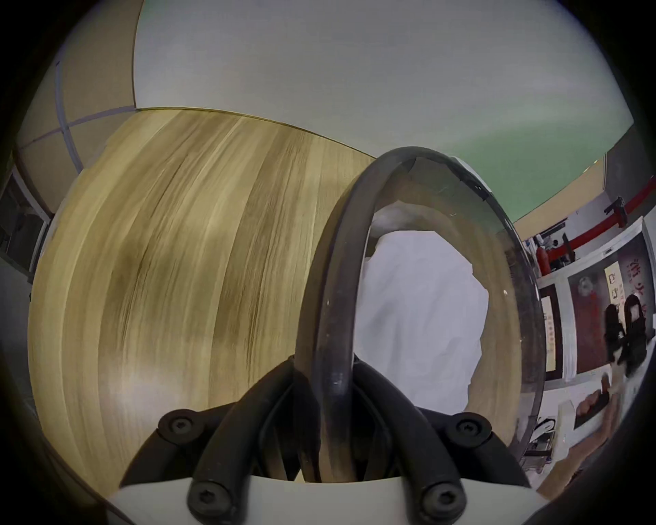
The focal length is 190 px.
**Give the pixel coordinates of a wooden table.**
(170, 256)

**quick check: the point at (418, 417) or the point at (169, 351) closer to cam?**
The point at (418, 417).

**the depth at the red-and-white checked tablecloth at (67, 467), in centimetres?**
No red-and-white checked tablecloth visible.

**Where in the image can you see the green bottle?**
Not in the image.

